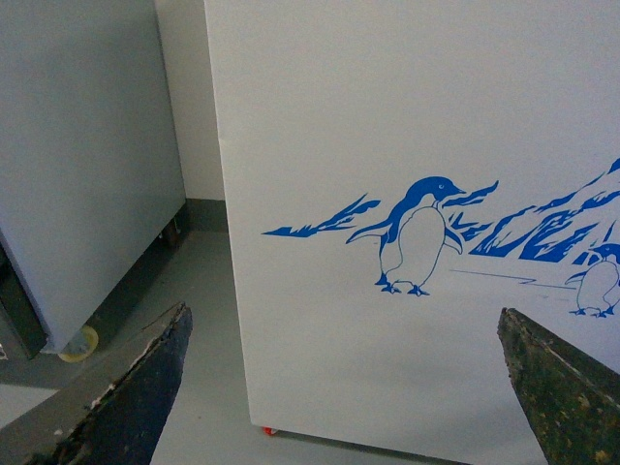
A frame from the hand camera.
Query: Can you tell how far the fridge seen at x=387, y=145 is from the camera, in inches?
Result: About 12.7 inches
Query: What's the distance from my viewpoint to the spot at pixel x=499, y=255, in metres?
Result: About 0.350 metres
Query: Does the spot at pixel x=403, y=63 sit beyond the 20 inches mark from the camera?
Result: Nope
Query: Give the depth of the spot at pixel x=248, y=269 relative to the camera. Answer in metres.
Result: About 0.416 metres
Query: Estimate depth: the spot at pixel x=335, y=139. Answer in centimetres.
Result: About 32.9 centimetres
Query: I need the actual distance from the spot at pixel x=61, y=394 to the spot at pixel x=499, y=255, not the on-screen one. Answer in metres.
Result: About 0.357 metres
